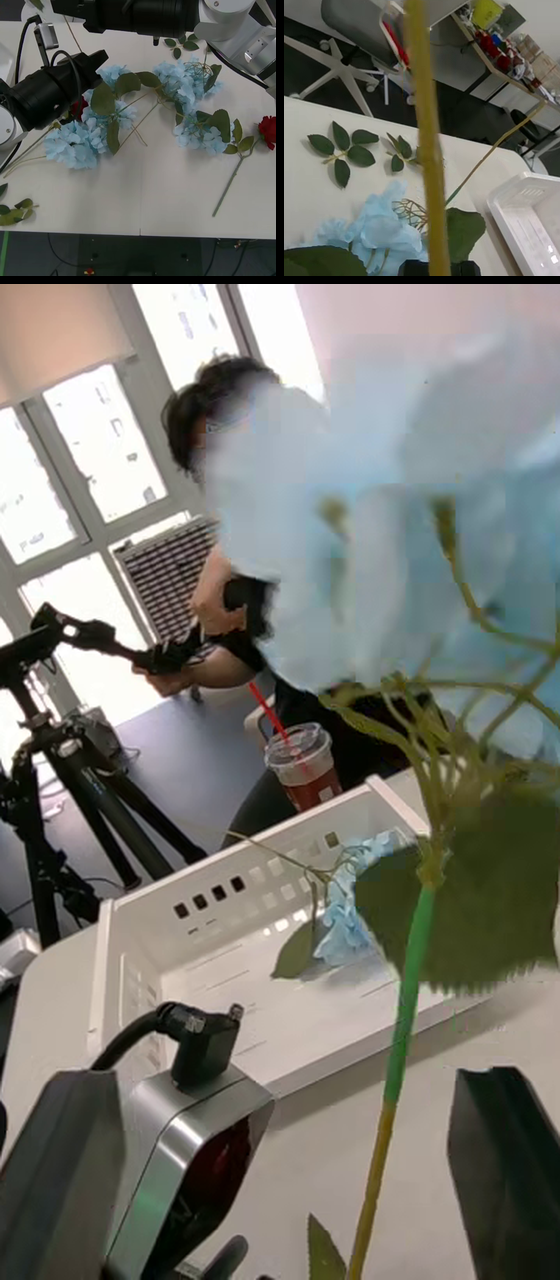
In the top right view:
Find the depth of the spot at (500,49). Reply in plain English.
About 2.2 meters from the camera.
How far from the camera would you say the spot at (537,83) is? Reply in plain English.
2.5 meters from the camera.
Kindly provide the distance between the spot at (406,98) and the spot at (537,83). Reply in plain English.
I get 1.0 meters.
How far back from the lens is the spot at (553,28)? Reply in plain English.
Its depth is about 2.9 meters.
